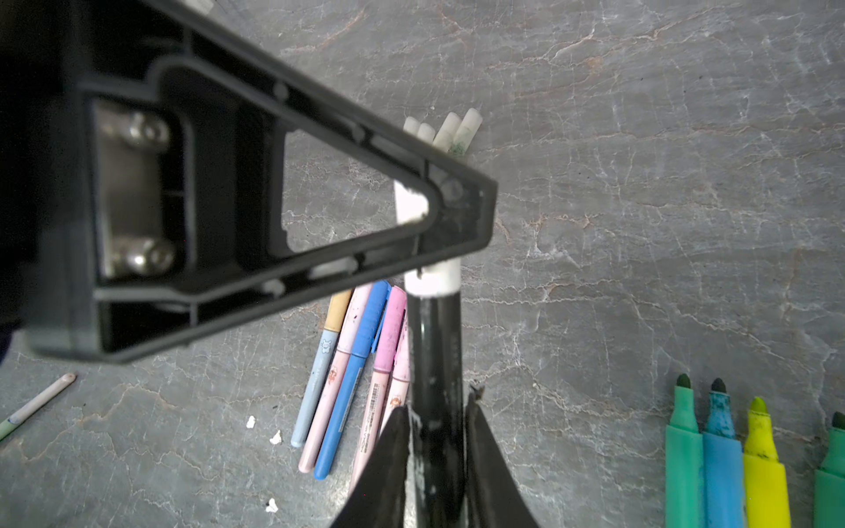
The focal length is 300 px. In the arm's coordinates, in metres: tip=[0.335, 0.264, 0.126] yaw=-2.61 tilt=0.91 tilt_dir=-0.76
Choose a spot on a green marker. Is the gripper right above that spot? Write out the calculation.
Green marker: at (685, 444)
Spot straight below the gripper: (490, 404)
Offset right in the image ≈ 0.098 m
Offset up in the image ≈ -0.016 m
Image right, in the arm's axes = (cos(yaw), sin(yaw)) = (cos(-2.61), sin(-2.61)) = (-0.862, -0.507)
Image up, in the arm's axes = (-sin(yaw), cos(yaw)) = (0.507, -0.862)
Move = offset right × image right + offset up × image up = 0.098 × (-0.862, -0.507) + (-0.016) × (0.507, -0.862) = (-0.093, -0.036) m
New position = tip + move = (0.335, 0.264) + (-0.093, -0.036) = (0.242, 0.228) m
Length of the move = √((-0.093)² + (-0.036)²) = 0.100 m
Lined up (within 0.02 m)? 0.100 ≥ 0.02, so no
